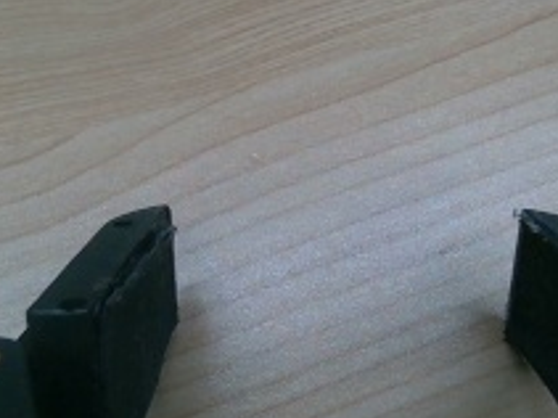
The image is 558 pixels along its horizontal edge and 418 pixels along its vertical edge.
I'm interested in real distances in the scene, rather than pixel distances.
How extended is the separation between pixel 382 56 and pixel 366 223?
0.047 m

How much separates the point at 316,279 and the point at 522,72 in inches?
2.92

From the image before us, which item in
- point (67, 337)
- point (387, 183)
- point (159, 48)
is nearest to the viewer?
point (67, 337)

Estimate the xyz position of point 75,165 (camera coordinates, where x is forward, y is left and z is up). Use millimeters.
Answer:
(125, 44, 9)

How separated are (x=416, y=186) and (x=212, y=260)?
45 mm

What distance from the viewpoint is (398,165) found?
12.4cm

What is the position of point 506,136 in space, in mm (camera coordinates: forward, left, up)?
(127, -51, 16)

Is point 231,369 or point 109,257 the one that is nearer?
point 109,257

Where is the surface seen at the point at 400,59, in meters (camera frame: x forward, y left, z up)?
(0.140, -0.030, 0.036)

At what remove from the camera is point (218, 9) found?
0.491 feet

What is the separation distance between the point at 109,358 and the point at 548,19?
13.8cm

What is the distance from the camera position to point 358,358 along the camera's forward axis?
102mm

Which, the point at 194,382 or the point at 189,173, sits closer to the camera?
the point at 194,382

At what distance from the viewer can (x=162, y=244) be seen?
0.084m

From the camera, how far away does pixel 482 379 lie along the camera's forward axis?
0.328 feet

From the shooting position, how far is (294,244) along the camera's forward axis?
4.50 inches

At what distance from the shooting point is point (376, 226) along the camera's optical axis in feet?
0.381

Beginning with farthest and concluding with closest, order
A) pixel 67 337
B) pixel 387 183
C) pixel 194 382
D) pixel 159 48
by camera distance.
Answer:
1. pixel 159 48
2. pixel 387 183
3. pixel 194 382
4. pixel 67 337

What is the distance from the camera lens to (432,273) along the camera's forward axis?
11.1cm

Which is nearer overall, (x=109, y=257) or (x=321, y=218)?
(x=109, y=257)

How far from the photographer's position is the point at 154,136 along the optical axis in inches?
5.07

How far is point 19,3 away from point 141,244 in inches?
4.13

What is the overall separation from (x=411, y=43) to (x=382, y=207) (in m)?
0.049
